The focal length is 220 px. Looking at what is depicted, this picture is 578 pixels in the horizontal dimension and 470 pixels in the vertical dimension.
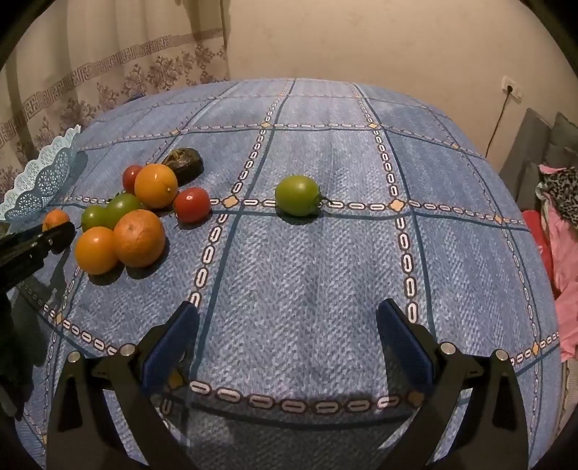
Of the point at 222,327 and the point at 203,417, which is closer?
the point at 203,417

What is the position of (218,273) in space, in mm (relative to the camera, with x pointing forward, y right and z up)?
(130, -42, -21)

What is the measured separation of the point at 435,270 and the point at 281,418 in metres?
0.123

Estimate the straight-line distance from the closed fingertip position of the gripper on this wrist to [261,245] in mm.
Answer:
39

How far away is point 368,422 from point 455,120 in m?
1.320

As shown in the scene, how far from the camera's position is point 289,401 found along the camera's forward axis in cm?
8.5

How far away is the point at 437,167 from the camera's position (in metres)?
0.183

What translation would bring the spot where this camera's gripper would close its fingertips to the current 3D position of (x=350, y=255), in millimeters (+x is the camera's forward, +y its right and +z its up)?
(4, 38, 26)

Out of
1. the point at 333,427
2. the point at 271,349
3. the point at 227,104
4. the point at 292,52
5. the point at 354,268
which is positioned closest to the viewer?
the point at 333,427

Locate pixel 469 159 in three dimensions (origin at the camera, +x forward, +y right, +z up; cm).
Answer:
(20.4, 23.8, 10.4)

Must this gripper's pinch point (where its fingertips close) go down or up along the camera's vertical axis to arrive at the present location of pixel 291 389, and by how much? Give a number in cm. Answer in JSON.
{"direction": "down", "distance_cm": 3.6}

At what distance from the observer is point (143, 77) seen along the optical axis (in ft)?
1.508

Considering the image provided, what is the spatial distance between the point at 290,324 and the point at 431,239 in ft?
0.362

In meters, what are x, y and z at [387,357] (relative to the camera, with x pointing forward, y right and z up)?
(0.094, 0.052, -0.061)

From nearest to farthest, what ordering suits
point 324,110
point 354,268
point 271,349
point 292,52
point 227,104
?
point 271,349, point 354,268, point 324,110, point 227,104, point 292,52

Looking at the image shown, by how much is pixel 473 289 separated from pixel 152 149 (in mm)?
349

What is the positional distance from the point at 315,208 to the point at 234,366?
0.376 feet

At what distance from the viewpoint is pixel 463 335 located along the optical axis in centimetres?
8.9

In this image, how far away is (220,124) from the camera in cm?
24.9

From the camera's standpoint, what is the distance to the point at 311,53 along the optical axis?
0.762 meters

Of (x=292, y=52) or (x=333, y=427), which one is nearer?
(x=333, y=427)

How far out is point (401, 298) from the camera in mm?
113

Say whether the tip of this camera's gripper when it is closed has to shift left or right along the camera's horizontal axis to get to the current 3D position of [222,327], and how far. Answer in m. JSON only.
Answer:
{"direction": "left", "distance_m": 0.037}

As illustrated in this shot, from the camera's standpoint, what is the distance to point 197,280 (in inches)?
4.99

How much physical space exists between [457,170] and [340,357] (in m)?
0.229

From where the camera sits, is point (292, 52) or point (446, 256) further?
point (292, 52)

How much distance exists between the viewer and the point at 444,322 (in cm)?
9.7
